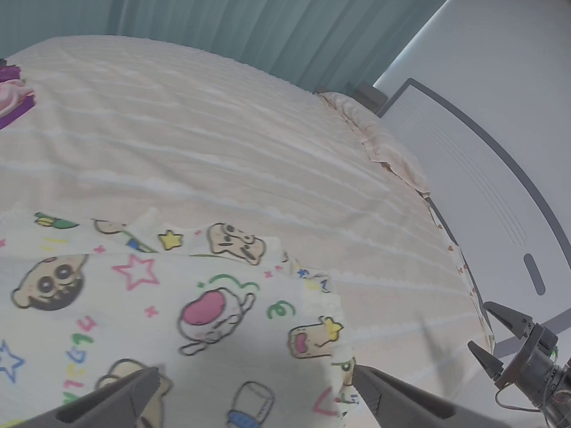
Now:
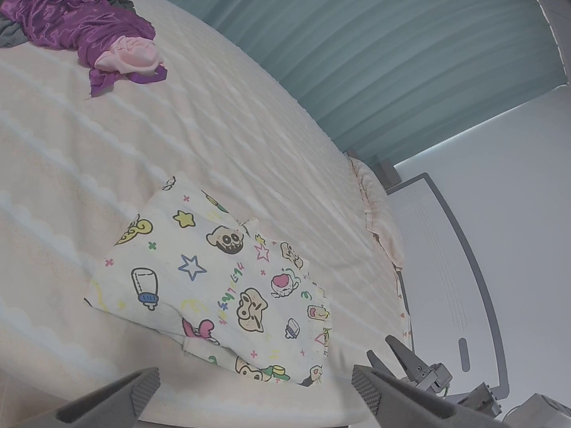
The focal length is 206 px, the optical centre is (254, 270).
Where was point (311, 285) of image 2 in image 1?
[293, 282]
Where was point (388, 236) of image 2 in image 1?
[400, 160]
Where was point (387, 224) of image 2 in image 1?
[392, 146]
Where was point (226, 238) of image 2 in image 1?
[44, 282]
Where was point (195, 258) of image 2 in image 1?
[4, 344]
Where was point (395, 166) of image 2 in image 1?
[375, 86]
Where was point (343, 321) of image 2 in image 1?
[380, 301]
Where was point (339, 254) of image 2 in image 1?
[342, 202]
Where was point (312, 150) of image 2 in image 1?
[264, 95]
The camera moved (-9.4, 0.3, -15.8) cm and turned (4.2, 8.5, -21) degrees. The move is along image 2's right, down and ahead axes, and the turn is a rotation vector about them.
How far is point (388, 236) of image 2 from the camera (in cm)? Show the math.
In image 1: (400, 160)
Lens distortion: too large to triangulate
Depth by eye: about 93.4 cm
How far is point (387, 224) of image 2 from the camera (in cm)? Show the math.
In image 1: (392, 146)
Lens distortion: too large to triangulate
Depth by eye: about 90.1 cm
